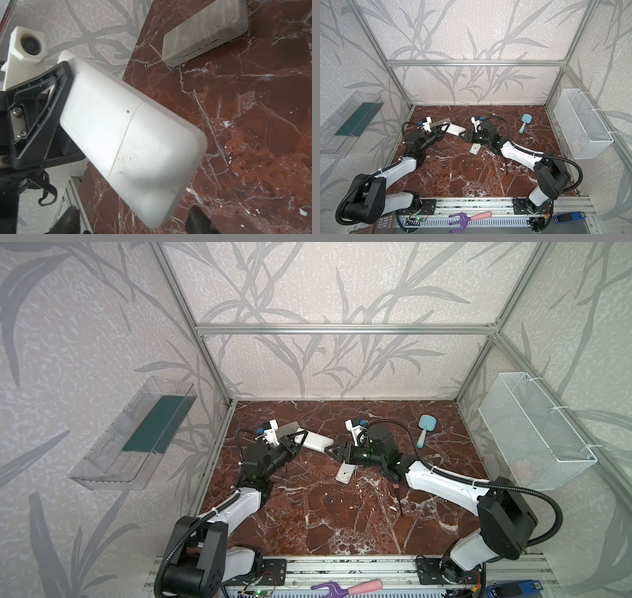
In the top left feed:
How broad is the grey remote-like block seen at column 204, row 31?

about 7.6 centimetres

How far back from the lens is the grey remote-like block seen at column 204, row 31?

about 33.2 centimetres

